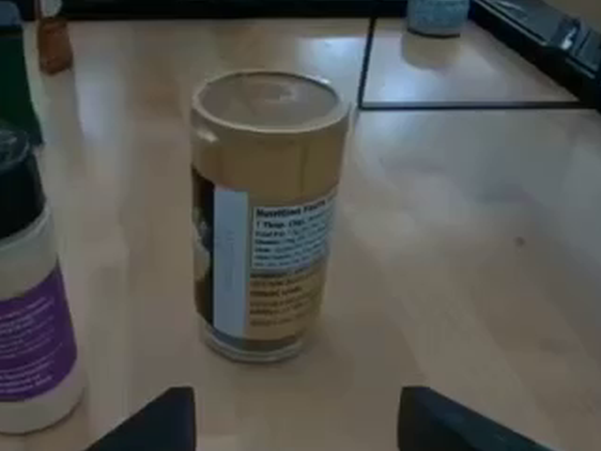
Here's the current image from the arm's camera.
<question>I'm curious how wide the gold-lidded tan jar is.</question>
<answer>0.055 metres</answer>
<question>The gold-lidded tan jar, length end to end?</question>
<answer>0.121 metres</answer>
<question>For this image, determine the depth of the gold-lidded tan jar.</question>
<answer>0.223 metres</answer>
